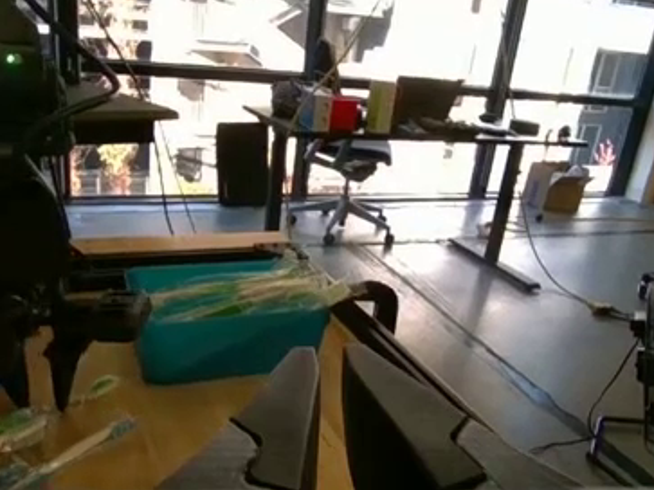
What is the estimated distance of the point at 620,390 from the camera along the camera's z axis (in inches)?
90.16

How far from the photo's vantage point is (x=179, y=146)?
11.872ft

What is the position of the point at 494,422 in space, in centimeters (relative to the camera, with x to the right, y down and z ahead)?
(55.7, 59.7, 198.5)

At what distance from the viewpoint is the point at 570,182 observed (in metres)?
4.41

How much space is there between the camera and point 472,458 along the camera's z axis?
0.07m

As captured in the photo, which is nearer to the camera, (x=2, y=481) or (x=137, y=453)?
(x=2, y=481)

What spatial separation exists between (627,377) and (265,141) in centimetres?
223.7

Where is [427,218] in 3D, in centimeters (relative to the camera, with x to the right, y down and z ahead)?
(66.8, -17.3, 401.2)

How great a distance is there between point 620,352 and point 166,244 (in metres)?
2.37

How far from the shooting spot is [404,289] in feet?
9.77

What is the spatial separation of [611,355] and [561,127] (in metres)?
2.61

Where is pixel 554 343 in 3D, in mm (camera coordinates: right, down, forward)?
(977, 428, 2597)

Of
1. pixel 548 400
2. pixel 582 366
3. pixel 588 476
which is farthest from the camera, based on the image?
pixel 582 366

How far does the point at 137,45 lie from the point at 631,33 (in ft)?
12.12

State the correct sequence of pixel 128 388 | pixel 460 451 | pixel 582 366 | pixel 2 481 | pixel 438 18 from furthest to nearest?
1. pixel 438 18
2. pixel 582 366
3. pixel 128 388
4. pixel 2 481
5. pixel 460 451

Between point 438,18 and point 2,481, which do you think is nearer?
point 2,481

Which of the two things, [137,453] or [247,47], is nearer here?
[137,453]

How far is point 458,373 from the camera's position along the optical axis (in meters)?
2.26

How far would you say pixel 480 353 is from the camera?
7.966 feet

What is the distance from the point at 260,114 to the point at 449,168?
206.0 centimetres

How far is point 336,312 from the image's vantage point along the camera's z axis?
0.69 m

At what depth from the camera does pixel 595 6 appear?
4.47 metres

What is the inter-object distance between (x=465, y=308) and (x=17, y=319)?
2.63 meters
